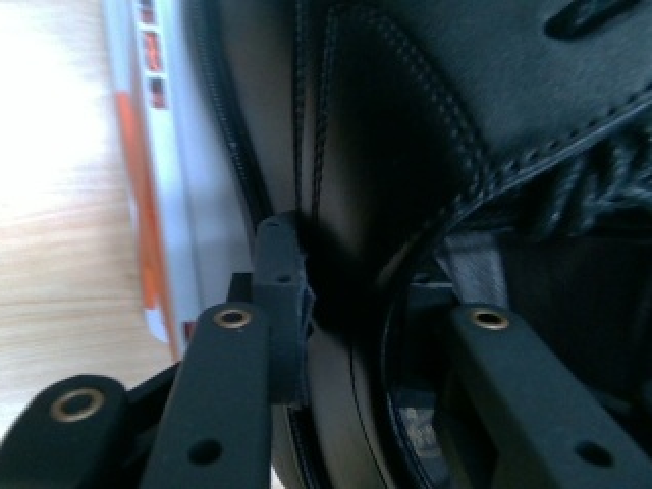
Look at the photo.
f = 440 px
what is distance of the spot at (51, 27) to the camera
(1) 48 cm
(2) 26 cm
(2) 26 cm
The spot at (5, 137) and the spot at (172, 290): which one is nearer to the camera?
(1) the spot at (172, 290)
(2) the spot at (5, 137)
(1) the spot at (172, 290)
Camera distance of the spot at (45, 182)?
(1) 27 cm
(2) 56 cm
(1) 27 cm
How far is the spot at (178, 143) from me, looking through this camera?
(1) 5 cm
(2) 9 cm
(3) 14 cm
(3) 14 cm
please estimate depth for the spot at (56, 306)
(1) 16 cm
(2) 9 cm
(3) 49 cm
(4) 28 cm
(4) 28 cm
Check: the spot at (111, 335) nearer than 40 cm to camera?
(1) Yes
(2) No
(1) Yes
